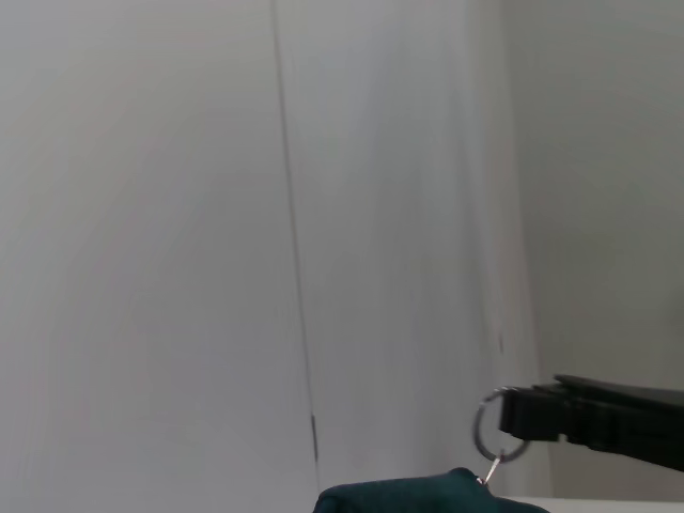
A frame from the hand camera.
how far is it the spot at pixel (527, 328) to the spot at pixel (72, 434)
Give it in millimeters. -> Going straight from the spot at pixel (527, 328) to the spot at pixel (72, 434) covers 1390 mm.
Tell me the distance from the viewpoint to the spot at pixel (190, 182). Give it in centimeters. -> In this image, the depth of the spot at pixel (190, 182) is roughly 53 cm.
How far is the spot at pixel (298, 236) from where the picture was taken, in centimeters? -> Along the camera's viewing axis, the spot at pixel (298, 236) is 67 cm out.
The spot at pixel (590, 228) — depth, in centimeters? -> Relative to the camera, the spot at pixel (590, 228) sits at a depth of 167 cm.
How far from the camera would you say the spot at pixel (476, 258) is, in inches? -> The range from the camera to the spot at pixel (476, 258) is 49 in.
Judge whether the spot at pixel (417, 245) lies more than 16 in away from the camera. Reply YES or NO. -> YES
